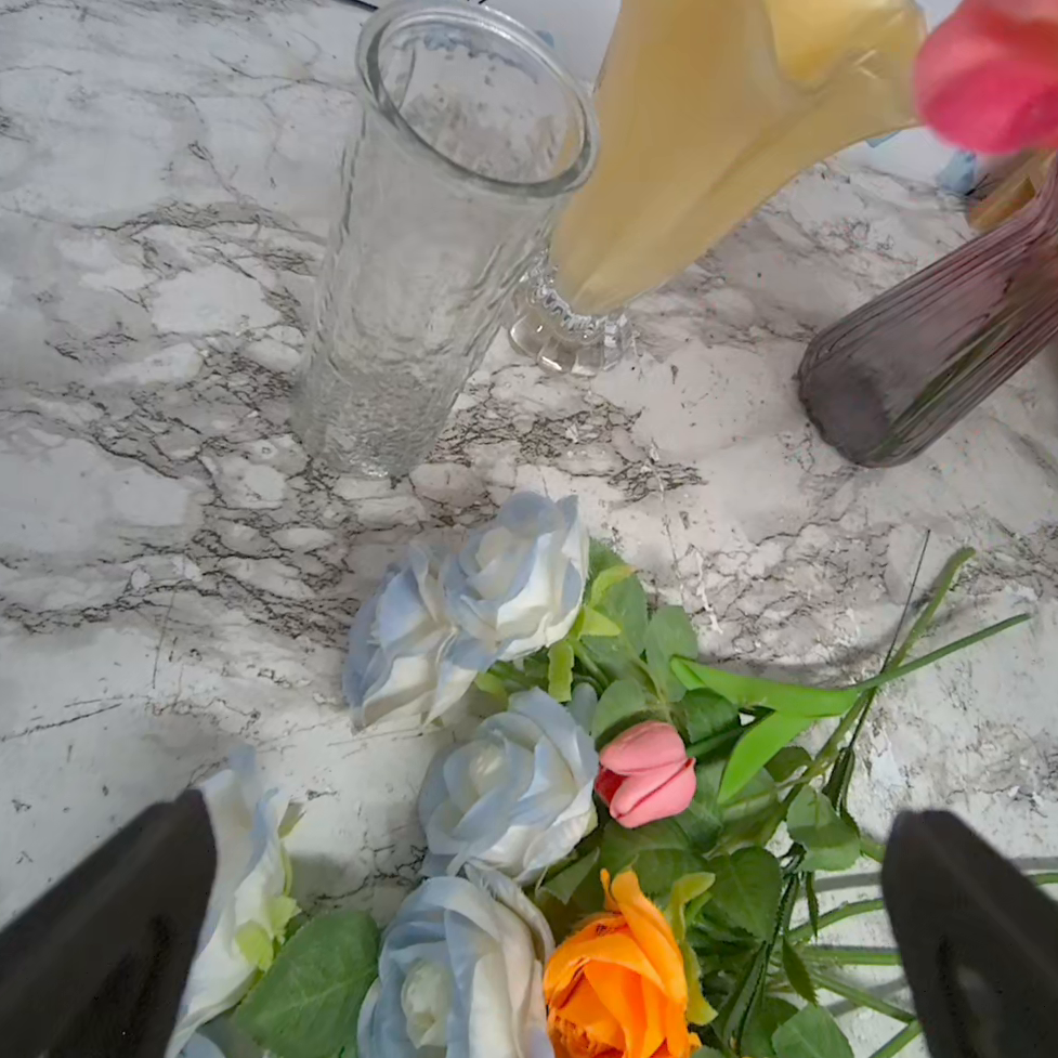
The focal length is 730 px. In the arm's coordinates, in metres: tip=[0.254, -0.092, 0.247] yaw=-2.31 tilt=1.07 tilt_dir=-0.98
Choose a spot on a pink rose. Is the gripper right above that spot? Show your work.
Pink rose: at (648, 770)
Going straight down, the gripper lands at: (303, 887)
Gap right in the picture ≈ 0.115 m
Gap up in the picture ≈ 0.036 m
Picture right, in the arm's axes = (cos(yaw), sin(yaw)) = (cos(-2.31), sin(-2.31)) = (-0.674, -0.739)
Picture up, in the arm's axes = (-sin(yaw), cos(yaw)) = (0.739, -0.674)
Move = gap right × picture right + gap up × picture up = 0.115 × (-0.674, -0.739) + 0.036 × (0.739, -0.674) = (-0.051, -0.109) m
Goal = tip + move = (0.254, -0.092) + (-0.051, -0.109) = (0.203, -0.201) m
Distance to move = √((-0.051)² + (-0.109)²) = 0.120 m
Lined up (within 0.02 m)? 0.120 ≥ 0.02, so no
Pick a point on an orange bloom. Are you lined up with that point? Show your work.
Orange bloom: at (618, 972)
Going straight down, the gripper lands at: (303, 887)
Gap right in the picture ≈ 0.091 m
Gap up in the picture ≈ -0.024 m
Picture right, in the arm's axes = (cos(yaw), sin(yaw)) = (cos(-2.31), sin(-2.31)) = (-0.674, -0.739)
Picture up, in the arm's axes = (-sin(yaw), cos(yaw)) = (0.739, -0.674)
Move = gap right × picture right + gap up × picture up = 0.091 × (-0.674, -0.739) + (-0.024) × (0.739, -0.674) = (-0.079, -0.051) m
Goal = tip + move = (0.254, -0.092) + (-0.079, -0.051) = (0.175, -0.143) m
Distance to move = √((-0.079)² + (-0.051)²) = 0.094 m
Lined up (within 0.02 m)? 0.094 ≥ 0.02, so no
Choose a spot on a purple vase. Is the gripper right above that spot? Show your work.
Purple vase: at (929, 345)
Going straight down, the gripper lands at: (303, 887)
Gap right in the picture ≈ 0.290 m
Gap up in the picture ≈ 0.250 m
Picture right, in the arm's axes = (cos(yaw), sin(yaw)) = (cos(-2.31), sin(-2.31)) = (-0.674, -0.739)
Picture up, in the arm's axes = (-sin(yaw), cos(yaw)) = (0.739, -0.674)
Move = gap right × picture right + gap up × picture up = 0.290 × (-0.674, -0.739) + 0.250 × (0.739, -0.674) = (-0.011, -0.383) m
Goal = tip + move = (0.254, -0.092) + (-0.011, -0.383) = (0.243, -0.475) m
Distance to move = √((-0.011)² + (-0.383)²) = 0.383 m
Lined up (within 0.02 m)? 0.383 ≥ 0.02, so no
